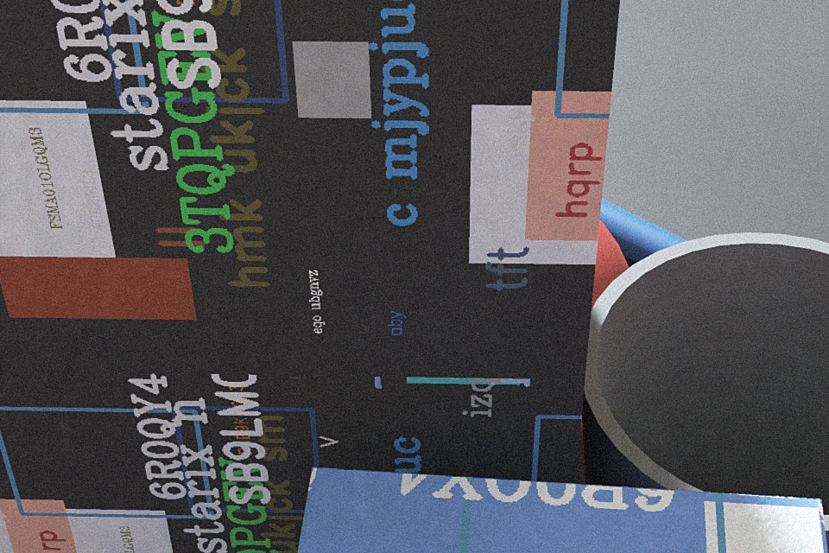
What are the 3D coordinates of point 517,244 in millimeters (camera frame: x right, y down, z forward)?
(14, -5, 221)

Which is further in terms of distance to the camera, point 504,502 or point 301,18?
point 504,502

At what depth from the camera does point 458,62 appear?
0.200m

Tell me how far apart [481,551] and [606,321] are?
0.076 metres

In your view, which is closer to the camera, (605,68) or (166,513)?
(605,68)

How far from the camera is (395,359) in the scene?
23.8cm

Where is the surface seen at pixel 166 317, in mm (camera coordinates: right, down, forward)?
(-37, 6, 234)

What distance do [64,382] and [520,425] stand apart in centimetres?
7.1

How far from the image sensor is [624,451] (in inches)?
10.39

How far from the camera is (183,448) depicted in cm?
25.4

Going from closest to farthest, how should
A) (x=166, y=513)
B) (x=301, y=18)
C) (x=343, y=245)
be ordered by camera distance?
1. (x=301, y=18)
2. (x=343, y=245)
3. (x=166, y=513)

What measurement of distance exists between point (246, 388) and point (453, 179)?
0.174 feet

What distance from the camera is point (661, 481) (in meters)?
0.259

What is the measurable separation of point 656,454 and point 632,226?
0.133m

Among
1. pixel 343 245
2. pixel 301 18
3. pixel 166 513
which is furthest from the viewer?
pixel 166 513

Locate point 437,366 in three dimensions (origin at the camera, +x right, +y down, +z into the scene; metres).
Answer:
(0.003, 0.014, 0.239)

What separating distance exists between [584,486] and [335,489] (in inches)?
1.44

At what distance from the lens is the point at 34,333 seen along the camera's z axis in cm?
23.7

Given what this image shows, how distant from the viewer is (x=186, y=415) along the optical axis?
249 mm

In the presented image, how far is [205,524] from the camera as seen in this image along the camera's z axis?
0.268 meters

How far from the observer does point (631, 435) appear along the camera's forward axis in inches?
12.55

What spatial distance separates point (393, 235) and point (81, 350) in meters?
0.053
